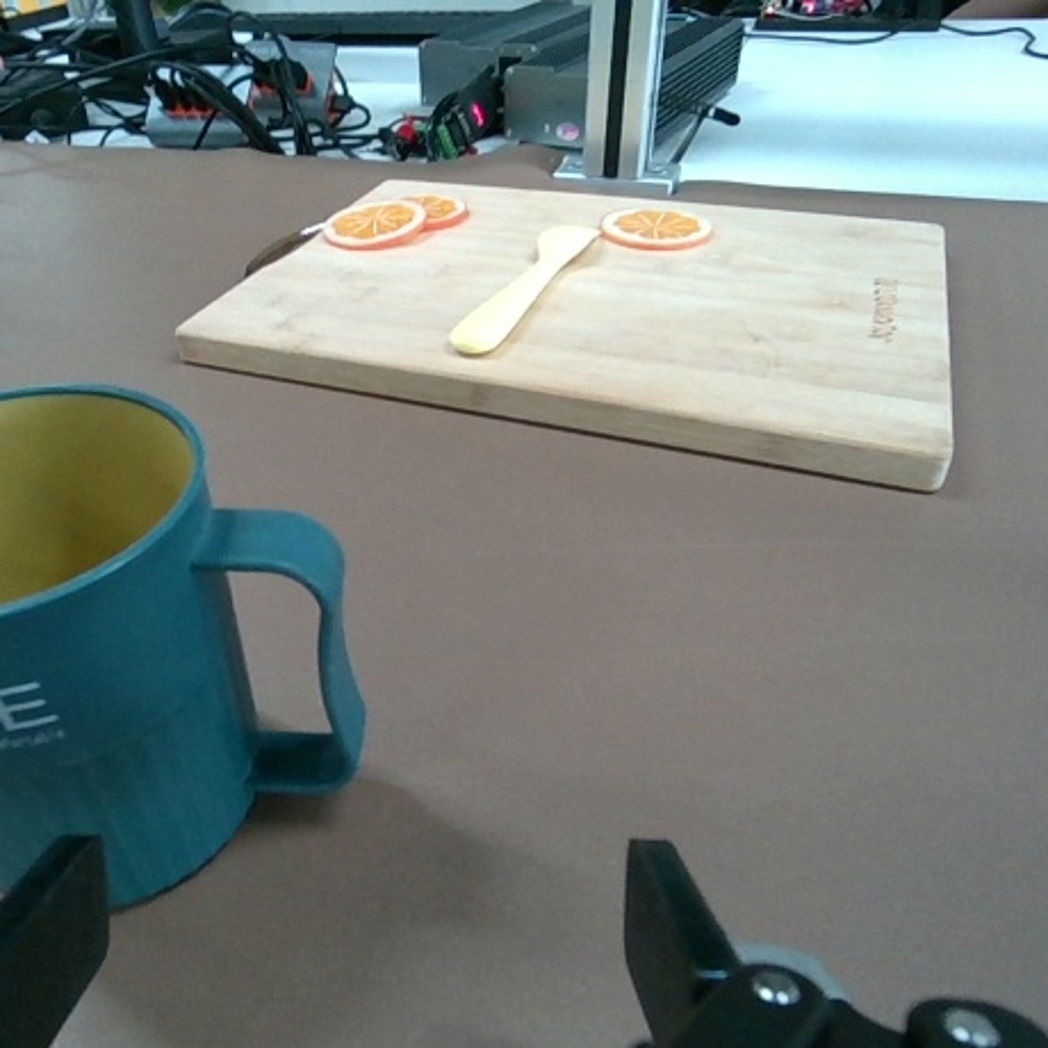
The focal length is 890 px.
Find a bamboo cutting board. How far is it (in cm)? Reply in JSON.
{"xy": [782, 342], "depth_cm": 37.5}
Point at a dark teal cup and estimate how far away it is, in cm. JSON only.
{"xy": [7, 568], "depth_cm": 22.2}
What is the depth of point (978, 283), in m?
0.449
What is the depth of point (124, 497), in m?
0.216
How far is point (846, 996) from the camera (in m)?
0.181
